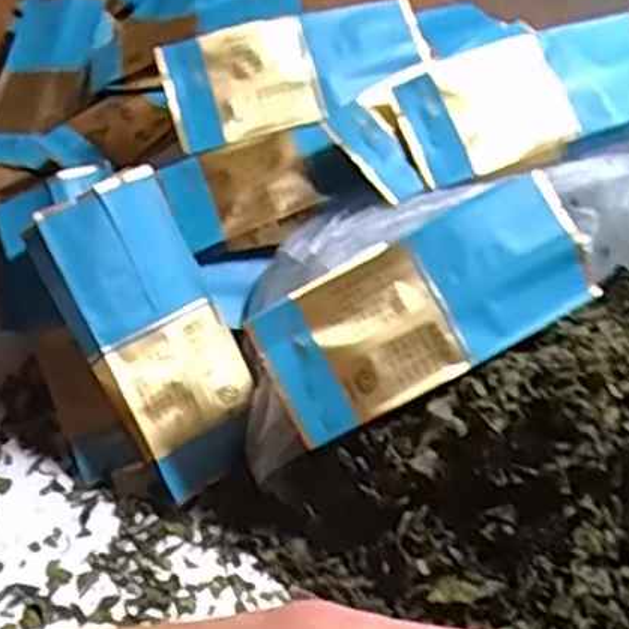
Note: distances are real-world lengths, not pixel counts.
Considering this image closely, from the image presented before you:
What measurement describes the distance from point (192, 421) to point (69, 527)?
0.217 feet

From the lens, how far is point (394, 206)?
1.300 feet

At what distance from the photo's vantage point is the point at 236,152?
0.438 m

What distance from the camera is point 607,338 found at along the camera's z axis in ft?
1.138

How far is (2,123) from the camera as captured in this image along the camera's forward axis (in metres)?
0.554

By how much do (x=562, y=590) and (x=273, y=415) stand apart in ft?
0.416

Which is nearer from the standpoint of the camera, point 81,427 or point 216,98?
point 81,427

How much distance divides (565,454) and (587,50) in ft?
0.666

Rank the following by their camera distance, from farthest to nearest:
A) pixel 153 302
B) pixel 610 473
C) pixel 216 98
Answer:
pixel 216 98, pixel 153 302, pixel 610 473

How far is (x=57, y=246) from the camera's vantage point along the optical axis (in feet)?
1.183

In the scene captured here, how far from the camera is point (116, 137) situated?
49.5 cm

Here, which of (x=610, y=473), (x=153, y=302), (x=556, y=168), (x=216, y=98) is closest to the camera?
(x=610, y=473)

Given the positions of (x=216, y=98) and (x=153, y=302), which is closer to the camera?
(x=153, y=302)

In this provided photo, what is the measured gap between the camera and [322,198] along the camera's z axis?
41.8cm

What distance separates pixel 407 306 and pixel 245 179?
0.392 feet

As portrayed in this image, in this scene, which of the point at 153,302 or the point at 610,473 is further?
the point at 153,302

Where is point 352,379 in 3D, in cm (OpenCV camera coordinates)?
(1.4, 2.4, 34.1)

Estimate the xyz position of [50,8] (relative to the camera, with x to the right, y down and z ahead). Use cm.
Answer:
(-17.2, -19.9, 59.7)

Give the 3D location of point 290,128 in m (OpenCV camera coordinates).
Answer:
(-0.012, -0.090, 0.445)

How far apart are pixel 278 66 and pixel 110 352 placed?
0.176 meters

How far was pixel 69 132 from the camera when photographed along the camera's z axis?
1.609 ft

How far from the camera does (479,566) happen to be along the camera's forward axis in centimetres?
34.0

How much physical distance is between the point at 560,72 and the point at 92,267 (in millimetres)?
225
